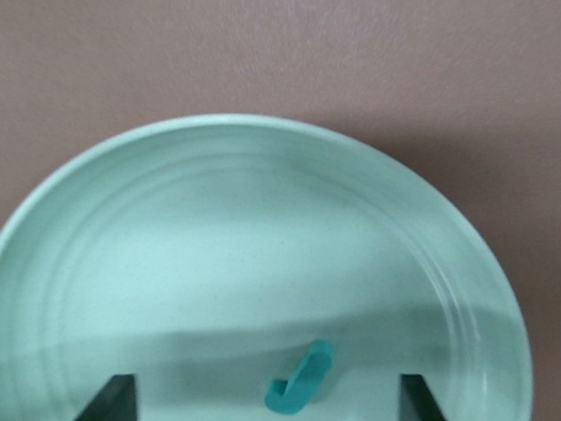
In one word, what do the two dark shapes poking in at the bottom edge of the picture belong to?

Gripper

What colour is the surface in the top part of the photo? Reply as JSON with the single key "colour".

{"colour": "brown"}

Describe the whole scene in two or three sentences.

A pale green plate rests on a plain brown surface, with a small curved teal piece lying on it. The dark tips of a gripper reach in from the bottom edge, and soft shadows fall across the plate and the surface.

What is the depth value of point (460, 58)? A rough figure will do.

16 cm

